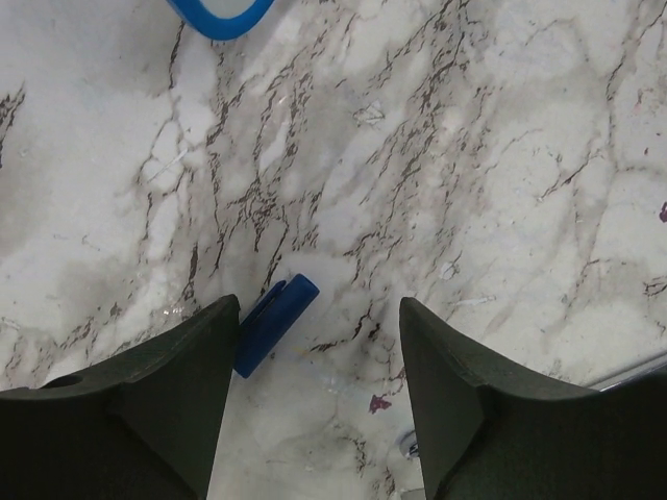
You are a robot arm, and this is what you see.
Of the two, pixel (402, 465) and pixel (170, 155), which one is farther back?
Pixel (402, 465).
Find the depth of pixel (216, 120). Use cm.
14.3 centimetres.
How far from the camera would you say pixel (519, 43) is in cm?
15.7 centimetres.
